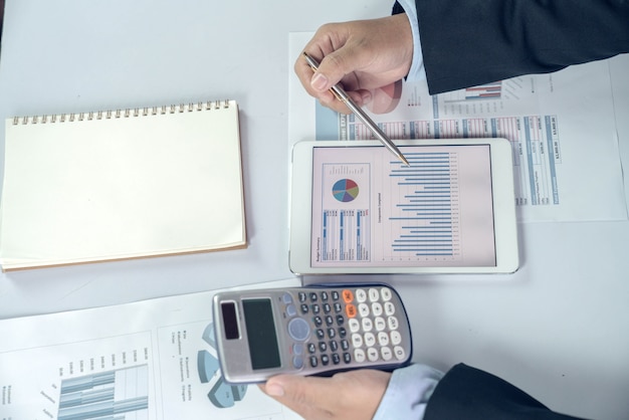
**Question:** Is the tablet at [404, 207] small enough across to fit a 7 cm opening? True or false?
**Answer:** false

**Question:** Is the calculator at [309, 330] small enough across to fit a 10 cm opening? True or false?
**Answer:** true

